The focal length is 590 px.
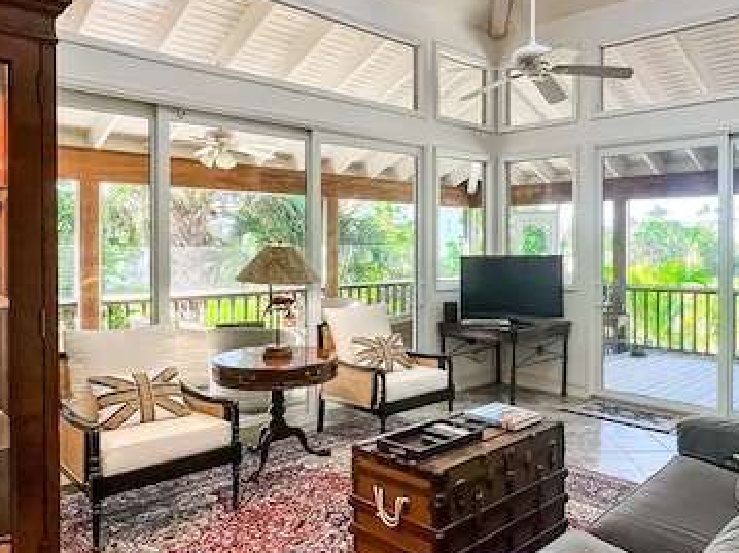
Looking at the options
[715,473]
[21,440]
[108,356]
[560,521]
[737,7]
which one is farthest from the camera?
[737,7]

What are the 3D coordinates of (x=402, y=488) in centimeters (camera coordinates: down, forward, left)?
(85, 243, -15)

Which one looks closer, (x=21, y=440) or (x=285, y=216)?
(x=21, y=440)

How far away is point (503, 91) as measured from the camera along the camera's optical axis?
5.82m

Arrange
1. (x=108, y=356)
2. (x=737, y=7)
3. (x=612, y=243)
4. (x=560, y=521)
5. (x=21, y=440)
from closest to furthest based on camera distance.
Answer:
(x=21, y=440)
(x=560, y=521)
(x=108, y=356)
(x=737, y=7)
(x=612, y=243)

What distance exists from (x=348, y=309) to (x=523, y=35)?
127 inches

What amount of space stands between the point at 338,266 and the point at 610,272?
2.41 m

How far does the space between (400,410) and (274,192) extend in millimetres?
1855

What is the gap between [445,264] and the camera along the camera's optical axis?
5.64 metres

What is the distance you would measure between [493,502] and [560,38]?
14.4 feet

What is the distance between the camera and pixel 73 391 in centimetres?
328

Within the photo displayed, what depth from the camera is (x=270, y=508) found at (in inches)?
130

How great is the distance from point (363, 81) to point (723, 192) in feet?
10.0

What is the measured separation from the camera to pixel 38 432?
1822mm

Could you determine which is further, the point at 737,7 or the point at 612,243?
the point at 612,243

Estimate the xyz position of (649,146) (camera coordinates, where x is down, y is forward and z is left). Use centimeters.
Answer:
(-111, 468, -239)

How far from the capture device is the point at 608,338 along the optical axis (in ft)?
16.9

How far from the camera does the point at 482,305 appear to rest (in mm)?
5309

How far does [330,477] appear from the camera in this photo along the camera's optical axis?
3.66 meters

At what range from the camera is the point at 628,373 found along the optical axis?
507cm

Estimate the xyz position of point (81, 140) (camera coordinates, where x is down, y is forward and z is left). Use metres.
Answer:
(-0.81, 3.79, 1.65)

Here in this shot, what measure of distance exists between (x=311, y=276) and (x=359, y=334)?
1003 millimetres

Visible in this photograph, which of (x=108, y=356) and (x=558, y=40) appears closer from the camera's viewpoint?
(x=108, y=356)
